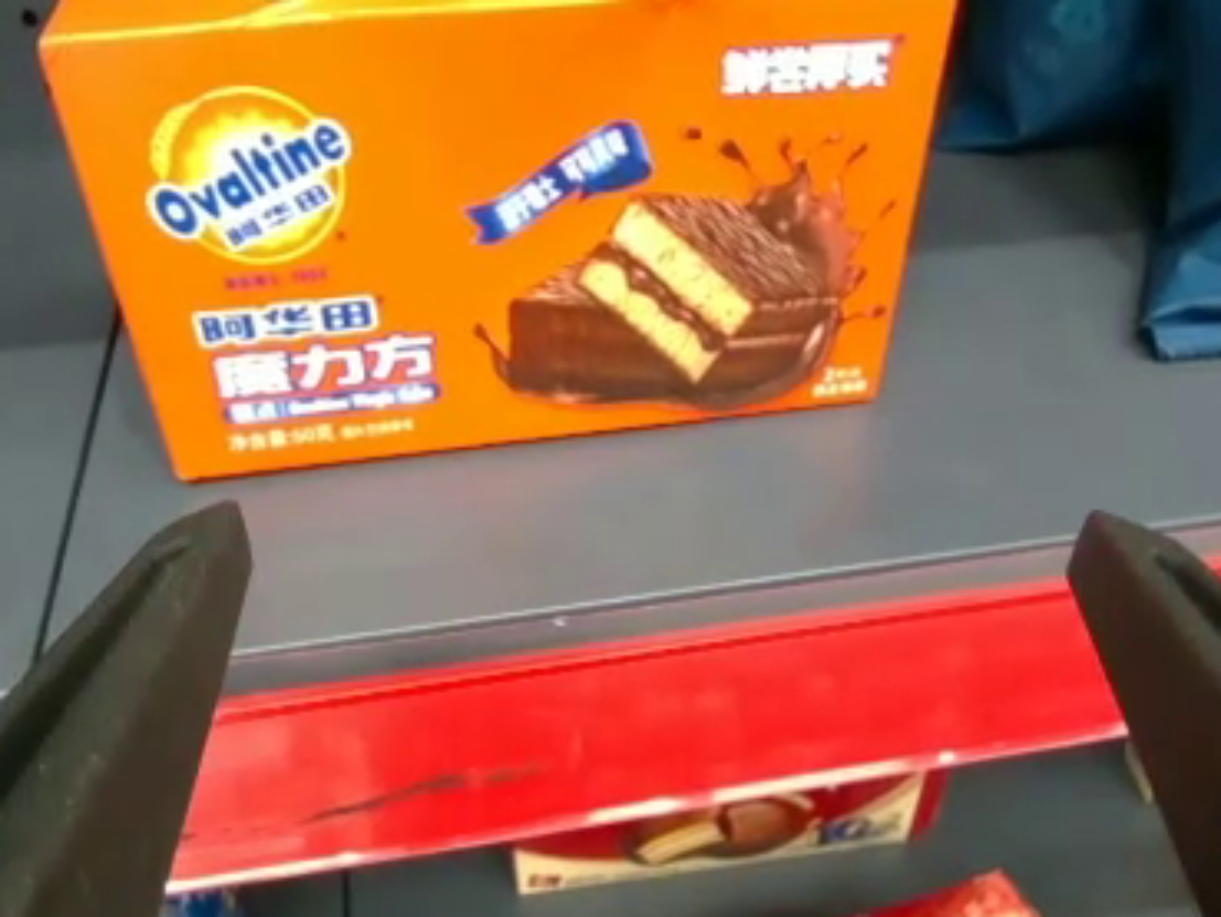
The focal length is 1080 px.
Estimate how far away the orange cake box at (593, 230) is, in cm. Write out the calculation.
Actual size ≈ 17.5 cm
Edges: (97, 230), (908, 230)
Size in pixels = 908 - 97 = 811 px
Distance = focal length * actual size / size in pixels = 1080 * 17.5 / 811 = 23.3 cm
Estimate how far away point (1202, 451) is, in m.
0.262
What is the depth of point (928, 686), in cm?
24.6
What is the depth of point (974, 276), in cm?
32.5
